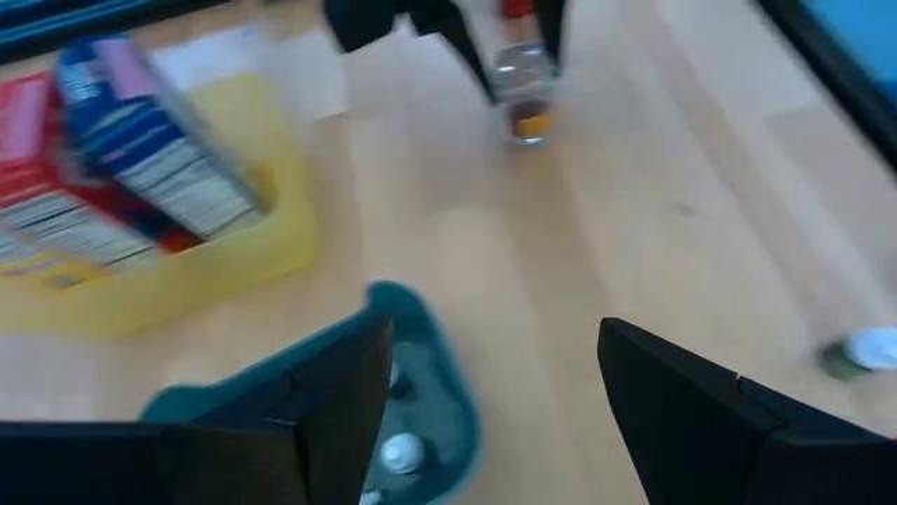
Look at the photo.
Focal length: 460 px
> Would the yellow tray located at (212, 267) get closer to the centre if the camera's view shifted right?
no
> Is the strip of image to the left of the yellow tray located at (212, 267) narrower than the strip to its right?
yes
